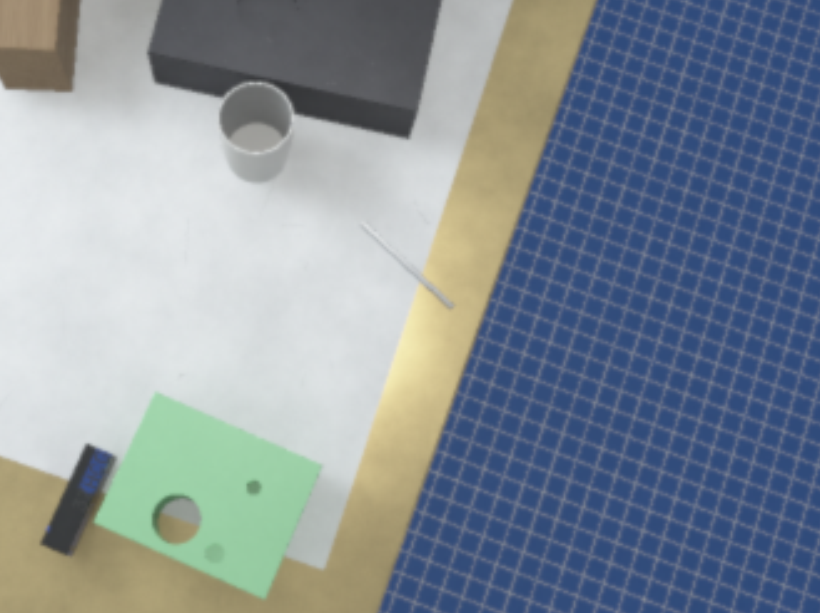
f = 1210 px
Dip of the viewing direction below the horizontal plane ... 76°
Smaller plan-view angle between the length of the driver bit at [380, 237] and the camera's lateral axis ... 43°
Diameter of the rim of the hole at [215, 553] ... 1.2 cm
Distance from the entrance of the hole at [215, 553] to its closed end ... 0.6 cm
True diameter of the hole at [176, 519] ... 2.9 cm
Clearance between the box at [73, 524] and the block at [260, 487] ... 1.0 cm
